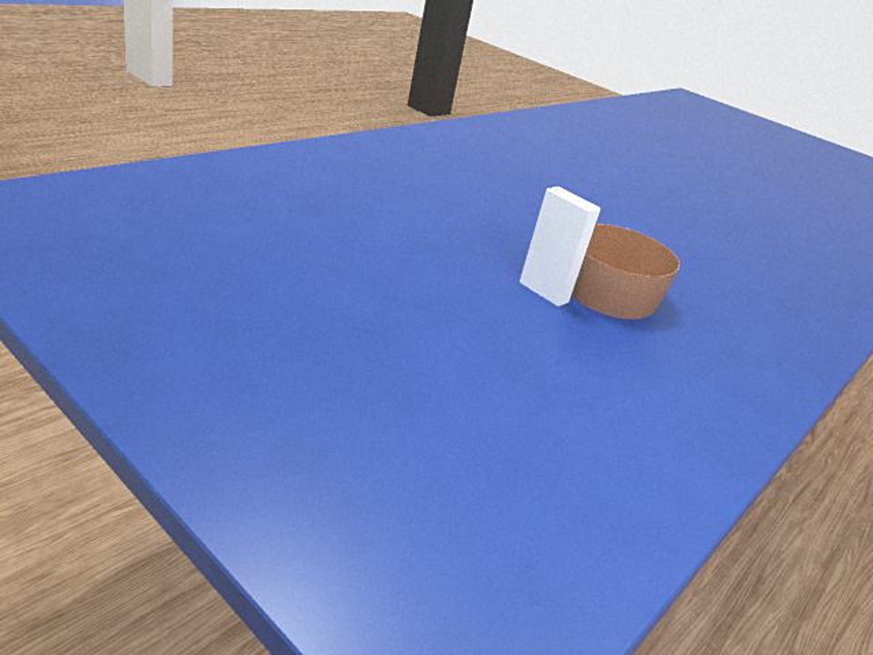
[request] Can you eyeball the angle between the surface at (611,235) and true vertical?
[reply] 3 deg
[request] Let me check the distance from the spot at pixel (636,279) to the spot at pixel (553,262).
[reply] 3.8 inches
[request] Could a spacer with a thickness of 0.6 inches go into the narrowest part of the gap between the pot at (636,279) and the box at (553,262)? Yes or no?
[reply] no
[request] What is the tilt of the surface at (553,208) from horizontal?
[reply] 90 deg
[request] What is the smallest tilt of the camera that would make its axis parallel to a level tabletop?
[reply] 32 deg
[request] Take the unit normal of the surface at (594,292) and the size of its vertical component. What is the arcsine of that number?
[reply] 8 deg
